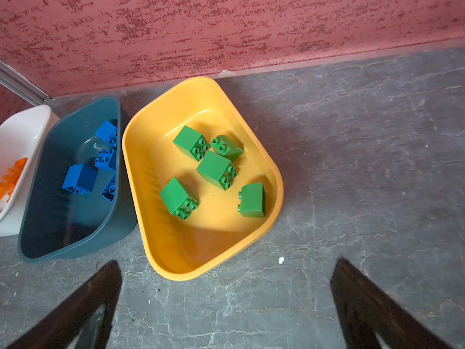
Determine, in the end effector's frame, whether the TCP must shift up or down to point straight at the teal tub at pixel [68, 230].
Down.

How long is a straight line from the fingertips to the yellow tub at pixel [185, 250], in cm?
20.1 centimetres.

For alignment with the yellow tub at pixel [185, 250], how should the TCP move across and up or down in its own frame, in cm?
Left 4.6 centimetres and down 14.4 centimetres.

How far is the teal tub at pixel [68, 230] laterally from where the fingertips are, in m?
Left 0.250 metres.

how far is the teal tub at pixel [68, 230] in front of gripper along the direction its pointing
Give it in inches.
8.0 inches.

